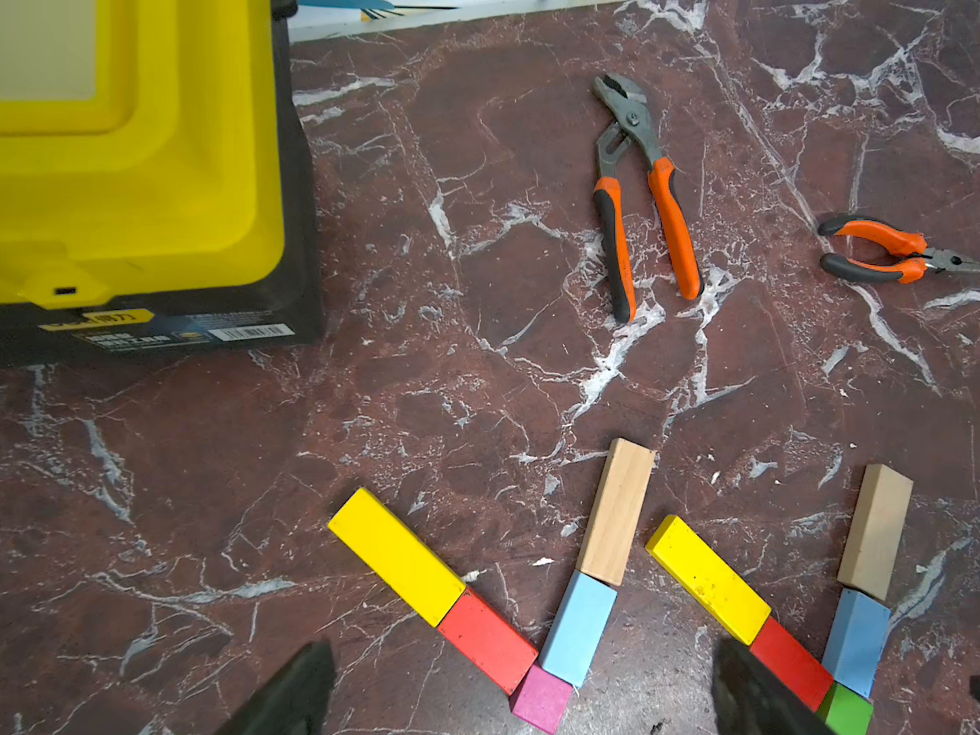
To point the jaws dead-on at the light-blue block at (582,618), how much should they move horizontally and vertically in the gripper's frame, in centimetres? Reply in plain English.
In the gripper's own frame, pointing the fingers straight at the light-blue block at (582,618) calls for a shift of 4.0 centimetres to the right and 16.3 centimetres down.
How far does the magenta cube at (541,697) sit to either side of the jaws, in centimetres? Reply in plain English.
The horizontal offset in the image from the tool tip to the magenta cube at (541,697) is 1.4 centimetres to the right.
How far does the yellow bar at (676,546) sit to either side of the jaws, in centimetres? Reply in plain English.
The horizontal offset in the image from the tool tip to the yellow bar at (676,546) is 10.8 centimetres to the right.
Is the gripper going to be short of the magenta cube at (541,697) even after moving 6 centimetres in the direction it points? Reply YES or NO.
YES
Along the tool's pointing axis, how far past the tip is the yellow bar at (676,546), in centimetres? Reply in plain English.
Looking down the gripper's axis, the fingertips are behind the yellow bar at (676,546) by 17.6 centimetres.
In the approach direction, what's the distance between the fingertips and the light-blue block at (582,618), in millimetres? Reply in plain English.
In the pointing direction, the distance still to close between the jaws and the light-blue block at (582,618) is 142 millimetres.
